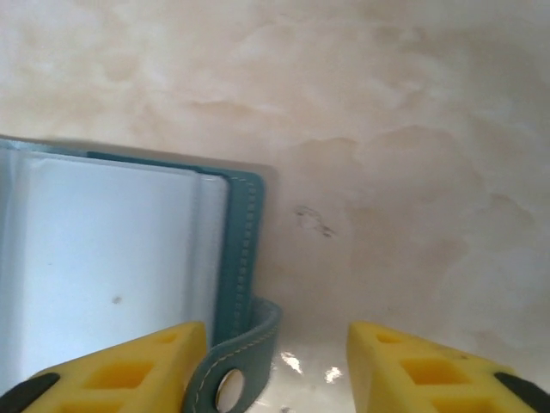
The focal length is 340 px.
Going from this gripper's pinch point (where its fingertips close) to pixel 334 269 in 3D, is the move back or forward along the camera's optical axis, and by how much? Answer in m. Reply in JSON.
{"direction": "forward", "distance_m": 0.025}

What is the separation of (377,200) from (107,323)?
0.329 feet

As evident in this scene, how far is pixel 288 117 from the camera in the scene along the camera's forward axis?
11.4cm

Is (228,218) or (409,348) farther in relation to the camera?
(228,218)

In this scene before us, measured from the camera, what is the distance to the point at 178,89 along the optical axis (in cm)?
11.3

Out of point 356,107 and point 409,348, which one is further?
point 356,107

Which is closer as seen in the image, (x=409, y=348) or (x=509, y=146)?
(x=409, y=348)

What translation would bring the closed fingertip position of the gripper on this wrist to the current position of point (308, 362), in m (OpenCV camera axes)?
(0.011, 0.019, 0.026)

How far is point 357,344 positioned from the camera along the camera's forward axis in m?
0.078

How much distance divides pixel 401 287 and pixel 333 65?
80 mm

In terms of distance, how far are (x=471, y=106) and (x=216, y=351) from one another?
0.371 feet

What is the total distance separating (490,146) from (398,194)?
0.036m

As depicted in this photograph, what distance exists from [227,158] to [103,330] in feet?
0.233

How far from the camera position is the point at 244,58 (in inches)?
4.43

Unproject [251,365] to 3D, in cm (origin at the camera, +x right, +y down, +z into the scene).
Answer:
(-0.6, 4.2, 9.1)

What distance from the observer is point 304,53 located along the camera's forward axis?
11.3 centimetres

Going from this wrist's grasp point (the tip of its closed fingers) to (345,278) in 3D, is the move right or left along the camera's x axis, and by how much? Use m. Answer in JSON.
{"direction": "right", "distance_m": 0.024}

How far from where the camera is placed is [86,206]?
10.9 cm

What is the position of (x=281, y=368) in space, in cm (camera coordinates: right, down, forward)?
(0.2, 5.6, 12.0)

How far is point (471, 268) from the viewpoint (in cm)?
11.9

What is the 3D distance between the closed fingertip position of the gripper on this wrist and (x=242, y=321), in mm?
25

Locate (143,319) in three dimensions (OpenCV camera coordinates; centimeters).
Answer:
(-4.5, 3.7, 11.4)

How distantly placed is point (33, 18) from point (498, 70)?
0.157 metres

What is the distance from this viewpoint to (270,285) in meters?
0.118

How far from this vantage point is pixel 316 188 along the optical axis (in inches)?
4.57
